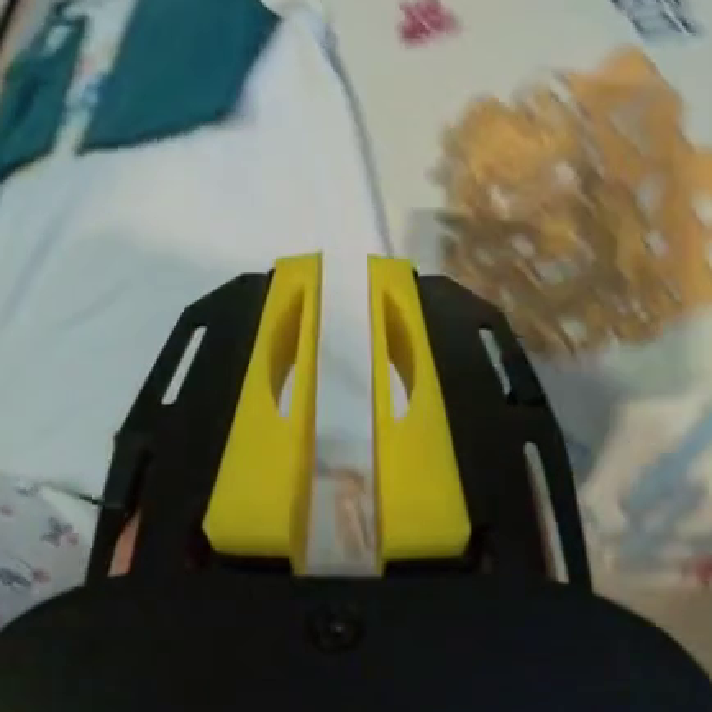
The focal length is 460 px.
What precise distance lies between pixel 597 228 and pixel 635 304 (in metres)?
0.063

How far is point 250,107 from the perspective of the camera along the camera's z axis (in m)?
0.424

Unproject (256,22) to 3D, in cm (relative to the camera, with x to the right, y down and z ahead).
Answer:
(-11.1, -37.3, 42.5)

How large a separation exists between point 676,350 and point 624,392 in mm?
50

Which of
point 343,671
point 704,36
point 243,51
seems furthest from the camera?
point 243,51

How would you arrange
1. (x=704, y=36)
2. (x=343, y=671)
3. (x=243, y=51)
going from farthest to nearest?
(x=243, y=51) → (x=704, y=36) → (x=343, y=671)

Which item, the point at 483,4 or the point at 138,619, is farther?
the point at 483,4

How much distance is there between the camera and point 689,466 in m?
0.292

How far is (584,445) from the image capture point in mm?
317

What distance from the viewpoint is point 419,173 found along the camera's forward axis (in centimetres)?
36.9

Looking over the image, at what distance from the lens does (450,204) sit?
1.178 ft

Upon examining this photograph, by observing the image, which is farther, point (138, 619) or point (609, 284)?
point (609, 284)

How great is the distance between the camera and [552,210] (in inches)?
12.94

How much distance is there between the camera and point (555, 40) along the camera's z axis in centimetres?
33.0

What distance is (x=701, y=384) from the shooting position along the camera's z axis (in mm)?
287

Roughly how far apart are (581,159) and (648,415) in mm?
201

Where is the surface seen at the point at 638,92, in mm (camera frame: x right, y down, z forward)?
(241, -208, 303)

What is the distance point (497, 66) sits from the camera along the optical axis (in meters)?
0.348

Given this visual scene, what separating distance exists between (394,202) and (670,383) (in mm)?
262

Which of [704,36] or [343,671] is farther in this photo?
[704,36]

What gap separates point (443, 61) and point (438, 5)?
0.252 ft

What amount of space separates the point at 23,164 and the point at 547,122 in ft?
2.312

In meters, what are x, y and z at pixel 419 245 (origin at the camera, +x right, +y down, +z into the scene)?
(0.052, -0.089, 0.366)
